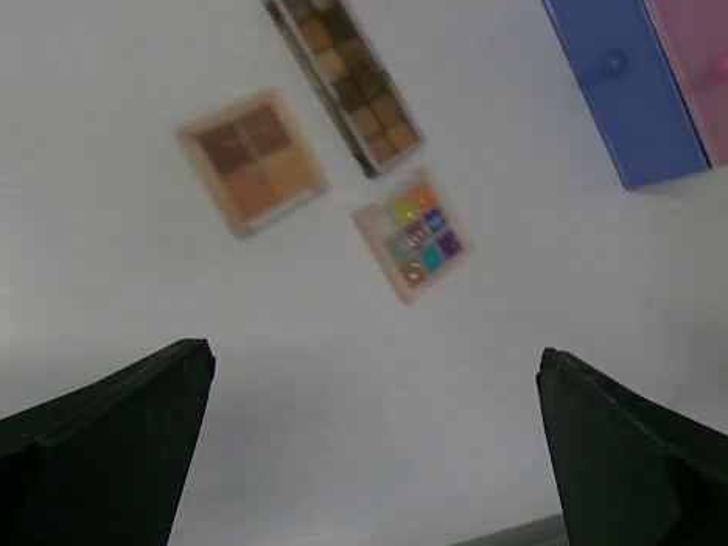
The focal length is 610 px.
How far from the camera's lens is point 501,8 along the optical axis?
498 millimetres

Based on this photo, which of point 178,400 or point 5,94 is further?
point 5,94

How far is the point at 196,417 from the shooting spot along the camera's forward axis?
146 millimetres

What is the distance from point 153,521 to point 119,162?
246 mm

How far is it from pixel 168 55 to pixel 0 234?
0.131m

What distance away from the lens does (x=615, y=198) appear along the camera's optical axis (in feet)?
1.801

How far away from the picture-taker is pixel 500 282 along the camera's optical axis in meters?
0.459

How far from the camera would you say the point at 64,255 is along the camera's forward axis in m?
0.305

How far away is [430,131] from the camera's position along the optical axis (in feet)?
1.443

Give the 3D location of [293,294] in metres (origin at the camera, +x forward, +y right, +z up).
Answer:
(0.367, -0.042, -0.013)

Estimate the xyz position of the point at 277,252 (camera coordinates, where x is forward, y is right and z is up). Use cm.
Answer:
(36.5, -5.1, 1.2)

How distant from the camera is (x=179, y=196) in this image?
0.338 m

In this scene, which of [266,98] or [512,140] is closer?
[266,98]

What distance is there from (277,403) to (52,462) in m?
0.273

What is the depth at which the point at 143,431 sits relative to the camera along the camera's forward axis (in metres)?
0.114

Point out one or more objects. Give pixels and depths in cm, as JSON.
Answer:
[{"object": "brown palette", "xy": [346, 75], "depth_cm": 40.3}, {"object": "drawer box", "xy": [691, 52], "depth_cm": 46.5}]

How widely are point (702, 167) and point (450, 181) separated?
0.230 meters

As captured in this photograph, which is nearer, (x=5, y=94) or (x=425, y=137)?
(x=5, y=94)
